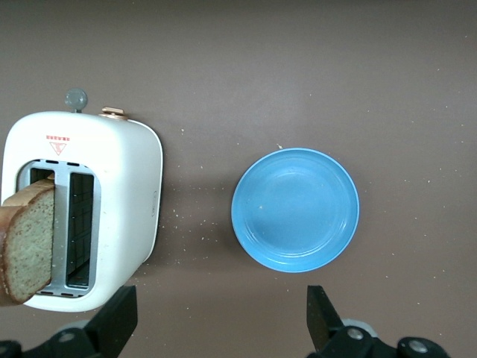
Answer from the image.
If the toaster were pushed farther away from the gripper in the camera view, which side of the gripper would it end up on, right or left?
left

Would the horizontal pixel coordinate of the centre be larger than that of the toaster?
yes

